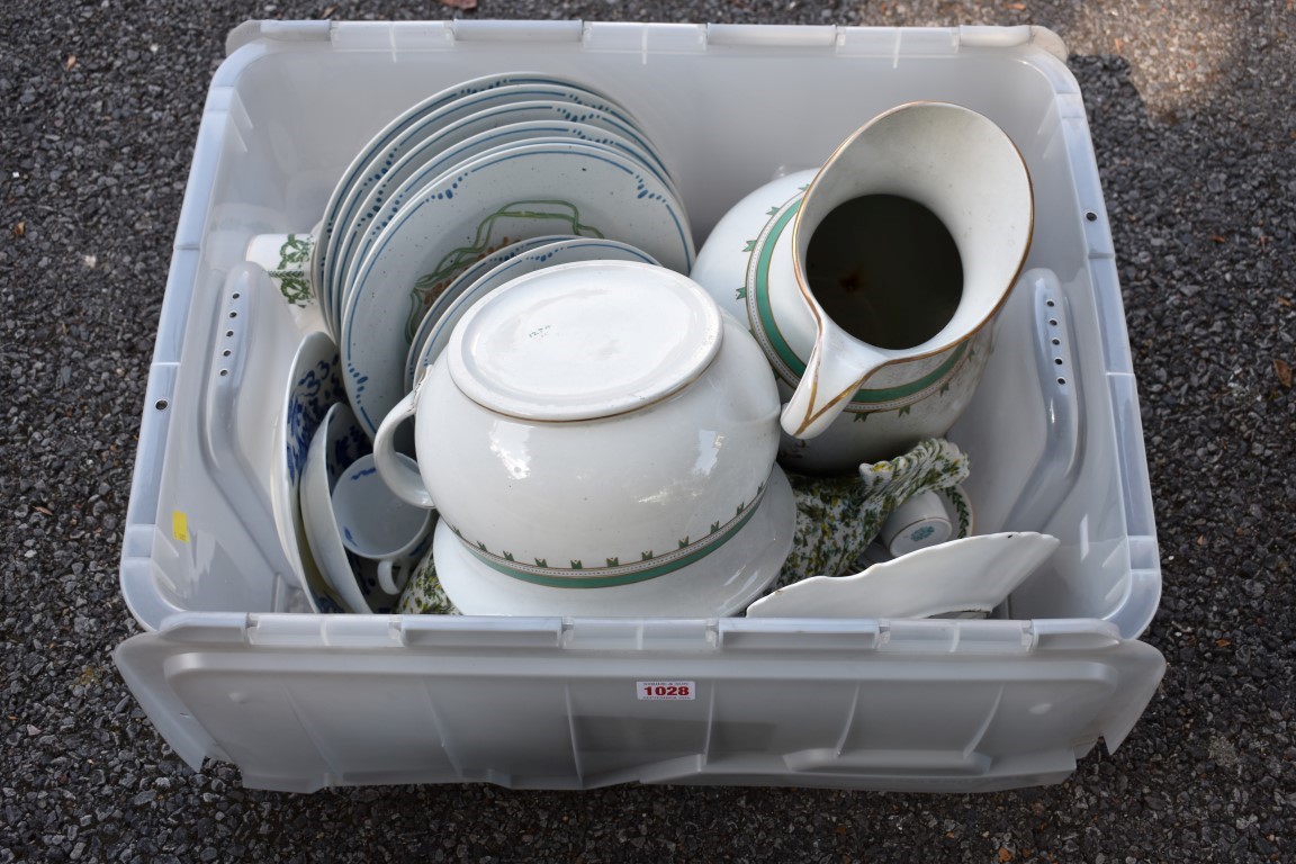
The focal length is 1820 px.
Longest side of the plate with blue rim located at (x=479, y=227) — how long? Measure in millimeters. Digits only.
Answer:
182
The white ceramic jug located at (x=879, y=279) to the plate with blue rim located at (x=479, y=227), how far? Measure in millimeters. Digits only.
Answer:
217
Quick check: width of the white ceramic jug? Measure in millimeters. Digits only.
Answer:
202
